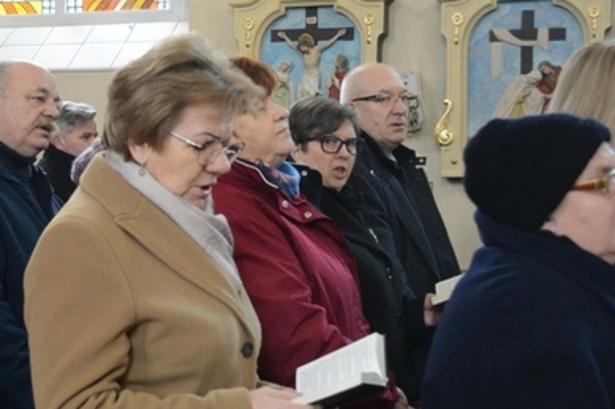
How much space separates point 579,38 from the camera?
6.95m

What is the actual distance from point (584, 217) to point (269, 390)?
604 mm

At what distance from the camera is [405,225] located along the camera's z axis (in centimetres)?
415

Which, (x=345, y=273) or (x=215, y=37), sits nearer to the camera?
(x=345, y=273)

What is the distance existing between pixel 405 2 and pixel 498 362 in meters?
5.74

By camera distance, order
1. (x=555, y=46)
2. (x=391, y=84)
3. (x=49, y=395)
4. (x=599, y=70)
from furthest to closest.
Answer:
(x=555, y=46) → (x=391, y=84) → (x=599, y=70) → (x=49, y=395)

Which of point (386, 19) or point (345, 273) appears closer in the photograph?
point (345, 273)

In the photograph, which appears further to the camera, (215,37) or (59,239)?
(215,37)

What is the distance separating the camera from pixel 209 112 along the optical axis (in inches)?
84.6

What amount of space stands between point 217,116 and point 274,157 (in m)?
0.78

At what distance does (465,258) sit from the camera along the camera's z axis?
7373 millimetres

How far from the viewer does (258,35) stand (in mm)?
7500

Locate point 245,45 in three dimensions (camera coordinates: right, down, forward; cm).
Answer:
(-40, -102, 750)

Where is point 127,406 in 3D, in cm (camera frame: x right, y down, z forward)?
(-30, 34, 190)

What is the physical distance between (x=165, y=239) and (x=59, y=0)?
23.6 feet

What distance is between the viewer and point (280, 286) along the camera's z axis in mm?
2705

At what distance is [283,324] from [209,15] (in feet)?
17.4

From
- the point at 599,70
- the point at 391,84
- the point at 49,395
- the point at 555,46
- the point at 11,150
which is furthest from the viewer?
the point at 555,46

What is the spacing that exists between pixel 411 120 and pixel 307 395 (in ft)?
17.3

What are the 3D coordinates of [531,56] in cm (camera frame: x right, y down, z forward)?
(131, -87, 704)

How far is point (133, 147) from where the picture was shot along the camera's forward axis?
2136 mm

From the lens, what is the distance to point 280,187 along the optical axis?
9.62 ft

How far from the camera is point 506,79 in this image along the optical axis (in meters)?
7.07
